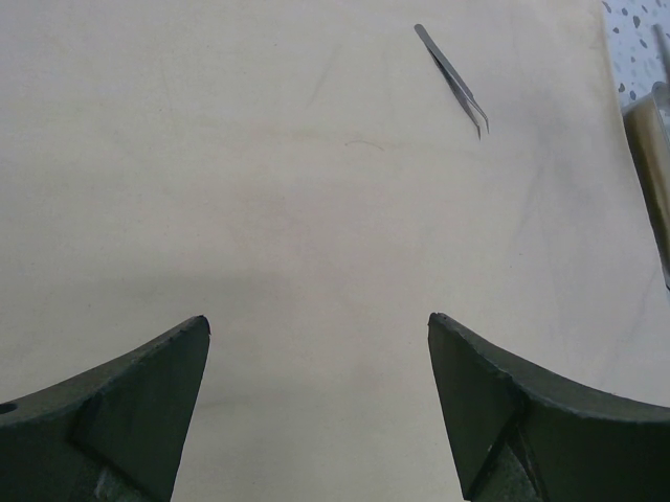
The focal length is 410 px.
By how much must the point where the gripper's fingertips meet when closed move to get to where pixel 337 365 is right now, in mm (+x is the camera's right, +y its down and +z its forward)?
(6, 44, 104)

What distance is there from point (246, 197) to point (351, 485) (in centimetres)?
18.4

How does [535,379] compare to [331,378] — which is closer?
[535,379]

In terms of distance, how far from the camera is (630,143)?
0.460 meters

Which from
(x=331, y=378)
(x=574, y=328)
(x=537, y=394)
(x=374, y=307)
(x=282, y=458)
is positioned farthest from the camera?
(x=574, y=328)

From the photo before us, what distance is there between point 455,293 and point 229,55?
232 millimetres

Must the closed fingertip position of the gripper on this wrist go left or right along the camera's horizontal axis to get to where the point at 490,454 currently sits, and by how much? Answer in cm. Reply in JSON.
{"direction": "right", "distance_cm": 4.2}

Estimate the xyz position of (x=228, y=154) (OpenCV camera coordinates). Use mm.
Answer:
(-72, -63, 257)

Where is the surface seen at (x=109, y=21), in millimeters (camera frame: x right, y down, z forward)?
(-142, -143, 247)

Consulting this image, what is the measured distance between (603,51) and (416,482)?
517 millimetres

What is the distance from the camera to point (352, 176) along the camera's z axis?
293mm

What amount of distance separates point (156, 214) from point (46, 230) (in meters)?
0.053

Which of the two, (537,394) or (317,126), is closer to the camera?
(537,394)

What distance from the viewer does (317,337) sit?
25.1cm

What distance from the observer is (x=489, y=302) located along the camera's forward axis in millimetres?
316

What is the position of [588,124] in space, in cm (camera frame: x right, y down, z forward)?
(26.8, -14.1, 43.8)

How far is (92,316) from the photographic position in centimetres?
20.4

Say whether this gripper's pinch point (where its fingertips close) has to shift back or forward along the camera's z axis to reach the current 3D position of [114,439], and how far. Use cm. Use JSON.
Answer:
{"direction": "back", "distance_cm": 6.5}

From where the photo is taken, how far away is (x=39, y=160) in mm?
212

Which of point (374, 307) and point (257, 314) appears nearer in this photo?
point (257, 314)

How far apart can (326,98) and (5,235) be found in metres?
0.213

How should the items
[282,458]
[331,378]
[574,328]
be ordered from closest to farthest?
[282,458] → [331,378] → [574,328]

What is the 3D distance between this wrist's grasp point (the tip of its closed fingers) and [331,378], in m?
0.112

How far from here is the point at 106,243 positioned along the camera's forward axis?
0.215m

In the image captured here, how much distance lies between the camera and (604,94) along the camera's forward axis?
46.3cm

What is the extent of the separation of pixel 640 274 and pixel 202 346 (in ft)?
1.438

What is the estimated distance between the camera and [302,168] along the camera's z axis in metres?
0.277
